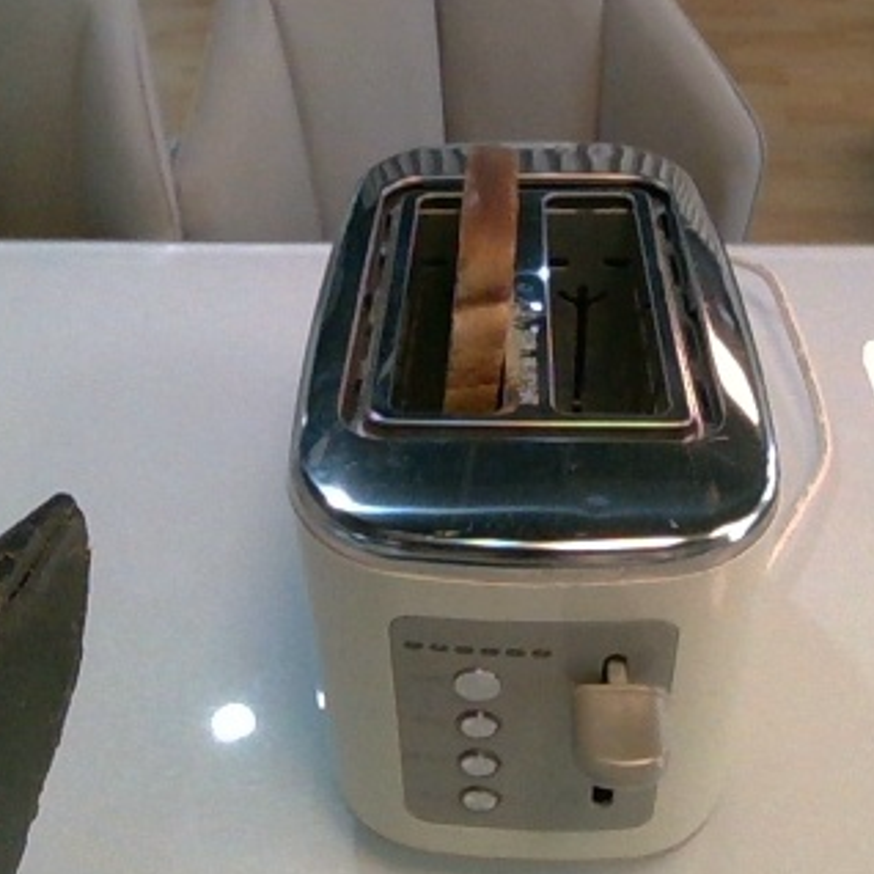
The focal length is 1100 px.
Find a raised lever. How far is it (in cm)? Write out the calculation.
Pixel: (617, 718)
Opposite edges: (575, 722), (660, 722)
Size in the image = 660 − 575 = 85 px
True size ≈ 2.5 cm
Distance from the camera = focal length × true size ÷ size in the image = 1100 × 2.5 ÷ 85 = 32.4 cm
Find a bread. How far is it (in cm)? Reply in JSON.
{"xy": [487, 284], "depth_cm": 36.5}
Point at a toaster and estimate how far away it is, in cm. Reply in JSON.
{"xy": [529, 564], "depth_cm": 30.4}
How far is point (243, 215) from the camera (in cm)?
88.3
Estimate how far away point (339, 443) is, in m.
0.33
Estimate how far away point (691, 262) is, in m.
0.42
